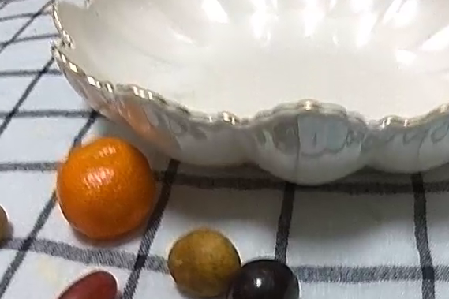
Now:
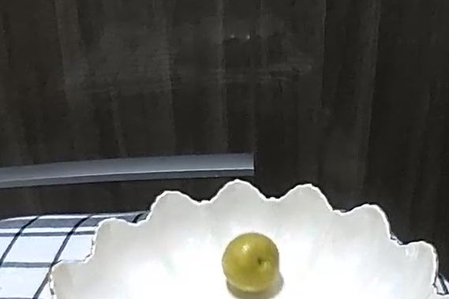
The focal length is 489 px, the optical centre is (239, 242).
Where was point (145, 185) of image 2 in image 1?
out of view
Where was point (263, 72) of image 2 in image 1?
out of view
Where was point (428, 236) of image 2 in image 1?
out of view
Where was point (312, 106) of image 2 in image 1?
out of view
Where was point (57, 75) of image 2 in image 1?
out of view
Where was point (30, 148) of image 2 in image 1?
out of view
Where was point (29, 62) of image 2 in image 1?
out of view
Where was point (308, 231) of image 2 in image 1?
out of view
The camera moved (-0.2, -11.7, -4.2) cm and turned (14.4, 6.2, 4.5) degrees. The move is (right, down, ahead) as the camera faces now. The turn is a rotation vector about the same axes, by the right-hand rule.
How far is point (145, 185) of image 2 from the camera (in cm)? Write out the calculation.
In image 1: out of view, so can't triangulate
Estimated depth ≈ 76.1 cm
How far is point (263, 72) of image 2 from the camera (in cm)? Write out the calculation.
In image 1: out of view, so can't triangulate
Estimated depth ≈ 66.3 cm
